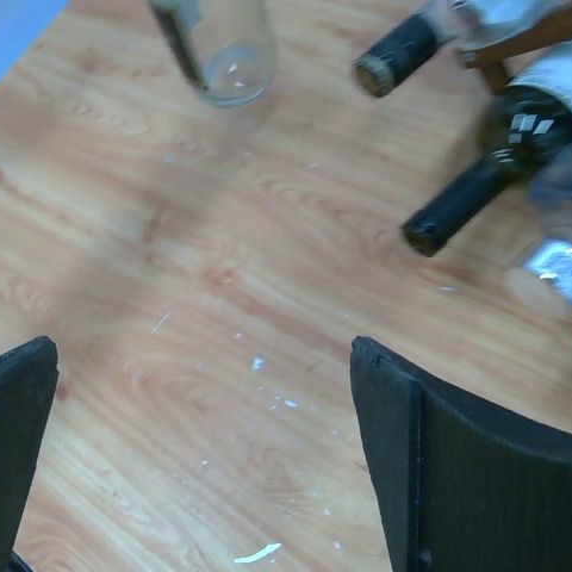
Operator: With left and right reversed by mistake, which of the wine bottle at pixel (433, 26) or the black whisky label at pixel (184, 42) would be picked as 'the one on the right'?
Robot: the black whisky label
Operator: For a narrow frame that holds only half the photo, left or right, which half should go in so the wine bottle at pixel (433, 26) is excluded?
Robot: left
Operator: Suppose a robot drags the black whisky label at pixel (184, 42) a little to the left. Relative to the image, is that away from the centre or toward the centre?
Robot: away from the centre
